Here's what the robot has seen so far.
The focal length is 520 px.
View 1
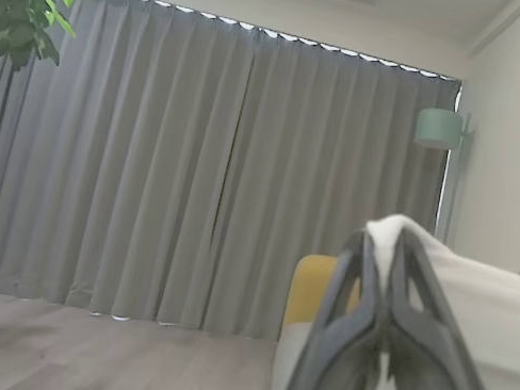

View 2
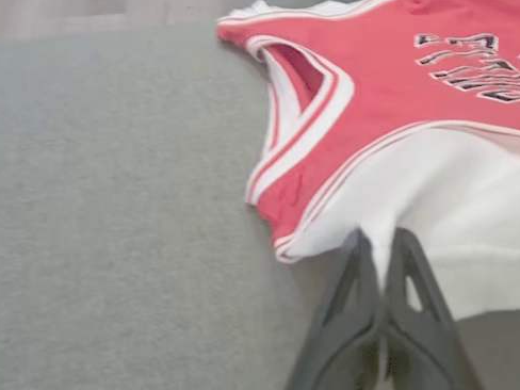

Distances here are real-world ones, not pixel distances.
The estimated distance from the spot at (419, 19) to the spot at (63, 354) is thirty-three centimetres.
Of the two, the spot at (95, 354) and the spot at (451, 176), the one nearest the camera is the spot at (451, 176).
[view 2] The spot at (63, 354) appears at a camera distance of twenty-three centimetres.
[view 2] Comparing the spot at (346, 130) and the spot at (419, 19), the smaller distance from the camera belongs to the spot at (346, 130).
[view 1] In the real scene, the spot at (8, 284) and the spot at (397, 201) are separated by two hundred fifty-six centimetres, point to point.
